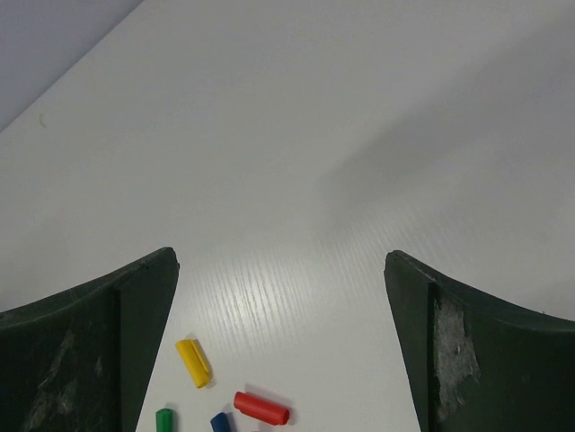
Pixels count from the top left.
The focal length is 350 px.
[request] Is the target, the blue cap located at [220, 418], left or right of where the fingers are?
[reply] Left.
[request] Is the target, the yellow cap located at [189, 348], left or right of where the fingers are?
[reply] Left.
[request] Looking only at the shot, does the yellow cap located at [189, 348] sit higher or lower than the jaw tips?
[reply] Lower.
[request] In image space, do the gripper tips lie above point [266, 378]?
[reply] Yes.
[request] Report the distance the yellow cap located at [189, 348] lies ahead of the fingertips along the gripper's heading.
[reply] 16 millimetres.
